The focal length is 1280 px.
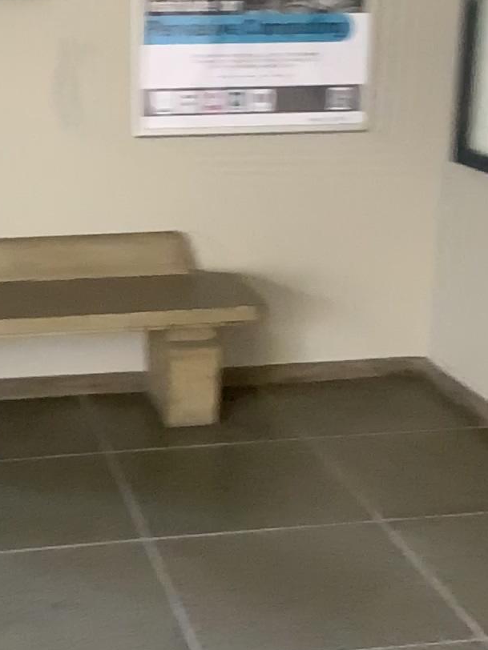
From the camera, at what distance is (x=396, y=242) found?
5010 mm

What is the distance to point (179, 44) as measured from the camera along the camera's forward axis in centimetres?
457

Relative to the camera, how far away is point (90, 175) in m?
4.62

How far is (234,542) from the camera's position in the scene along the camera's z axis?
359 cm

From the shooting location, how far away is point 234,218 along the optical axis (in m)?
4.82

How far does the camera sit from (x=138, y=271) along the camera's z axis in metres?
4.45

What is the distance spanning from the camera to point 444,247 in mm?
4793

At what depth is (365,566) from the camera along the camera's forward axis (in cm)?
345

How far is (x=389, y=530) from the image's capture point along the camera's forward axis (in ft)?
12.1
